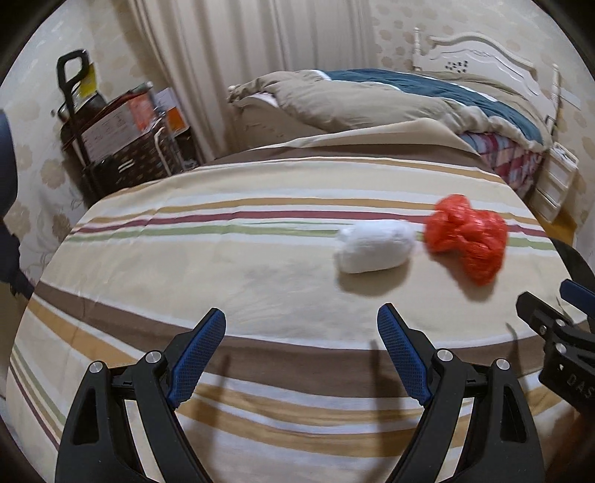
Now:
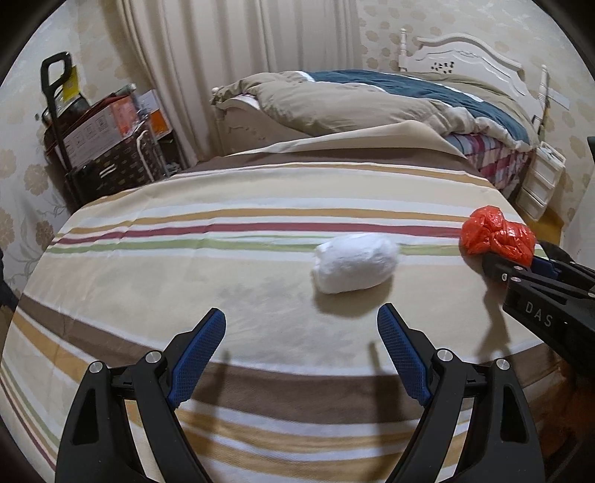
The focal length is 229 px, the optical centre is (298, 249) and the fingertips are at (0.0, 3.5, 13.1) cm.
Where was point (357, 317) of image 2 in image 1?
[378, 296]
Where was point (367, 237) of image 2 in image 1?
[387, 221]
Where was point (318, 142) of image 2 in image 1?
[337, 138]
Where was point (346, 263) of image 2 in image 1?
[369, 242]
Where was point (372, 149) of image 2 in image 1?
[389, 145]
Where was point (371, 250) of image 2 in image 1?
[392, 231]
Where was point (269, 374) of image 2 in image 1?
[293, 348]
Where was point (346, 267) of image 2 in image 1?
[369, 246]
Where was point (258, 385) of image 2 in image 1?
[282, 359]
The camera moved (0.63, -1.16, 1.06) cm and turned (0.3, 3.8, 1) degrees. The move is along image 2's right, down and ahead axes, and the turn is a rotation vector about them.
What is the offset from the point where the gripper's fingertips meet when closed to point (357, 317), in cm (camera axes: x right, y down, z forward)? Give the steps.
In image 1: (378, 296)
Lens distortion: small
Without the rotation = (378, 296) rotated by (-0.3, -3.8, -1) degrees = (362, 295)
Disparity in y = 295 - 317 = -22 px
Pixels from centre = 295 - 249 = 46 px
Depth = (focal length * move down - pixels from centre * move ahead) / disparity = (229 * (-1.16) - 46 * 1.06) / (-22) = (-265.64 - 48.76) / (-22) = -314.4 / (-22) = 14.3 cm
Right of the camera ~ 3.9 cm
Down from the camera ~ 4.5 cm
Offset = (right, down, depth) - fingertips = (3.9, 4.5, 14.3) - (0.0, 3.5, 13.1) = (3.9, 1.0, 1.2) cm
Between the fingers? maybe
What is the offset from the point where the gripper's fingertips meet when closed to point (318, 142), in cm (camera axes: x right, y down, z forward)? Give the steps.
In image 1: (337, 138)
Lens distortion: small
Without the rotation = (337, 138) rotated by (-0.3, -3.8, -1) degrees = (320, 140)
Disparity in x = 320 - 318 = 2 px, too small to triangulate
Depth ~ 28.4 cm
Right of the camera ~ 2.6 cm
Down from the camera ~ -14.5 cm
Offset = (right, down, depth) - fingertips = (2.6, -14.5, 28.4) - (0.0, 3.5, 13.1) = (2.6, -18.0, 15.3) cm
Between the fingers? no
